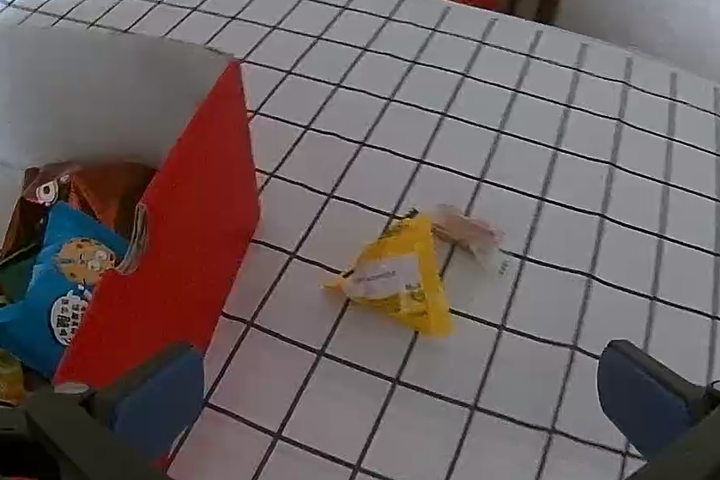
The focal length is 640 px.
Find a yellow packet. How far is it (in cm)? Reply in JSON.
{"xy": [391, 279], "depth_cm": 29.7}
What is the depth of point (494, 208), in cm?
36.5
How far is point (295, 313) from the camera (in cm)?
30.9
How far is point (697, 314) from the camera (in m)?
0.320
